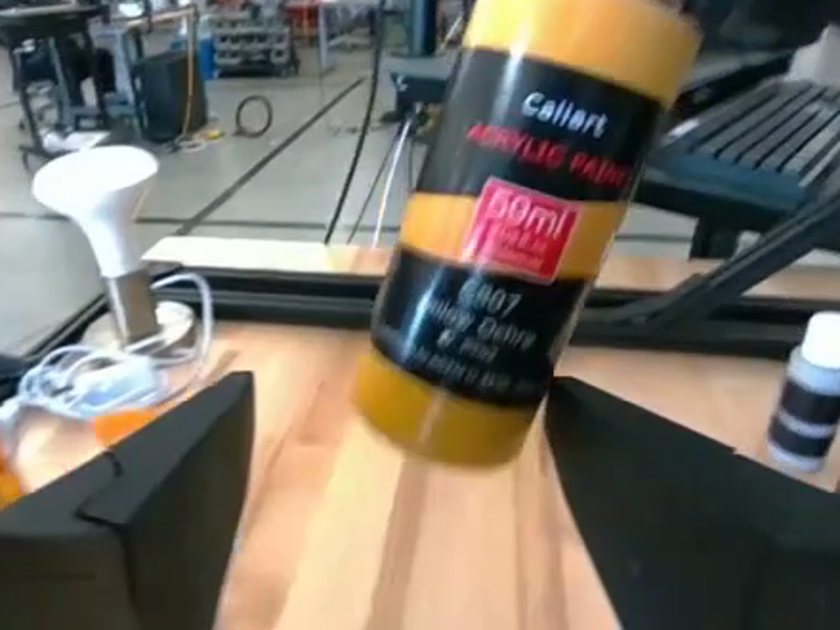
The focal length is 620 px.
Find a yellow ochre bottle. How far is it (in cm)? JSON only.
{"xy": [583, 39], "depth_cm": 8.3}
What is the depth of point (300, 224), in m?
3.003
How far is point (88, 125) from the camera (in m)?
4.245
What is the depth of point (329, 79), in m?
5.368
